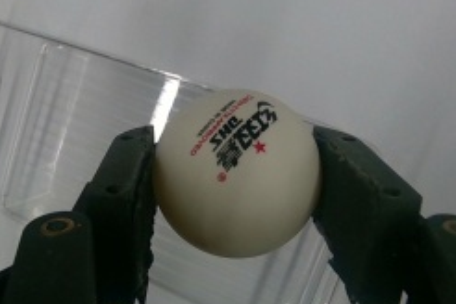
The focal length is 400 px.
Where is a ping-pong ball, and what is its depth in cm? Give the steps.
Location: (238, 167)
Endpoints: (154, 173), (319, 173)
Apparent size = 319 − 154 = 165 px
True size ≈ 3.4 cm
Depth = focal length × true size / apparent size = 400 × 3.4 / 165 = 8.2 cm
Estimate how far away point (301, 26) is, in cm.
27.1
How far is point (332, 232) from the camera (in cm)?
7.7
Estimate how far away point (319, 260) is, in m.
0.275
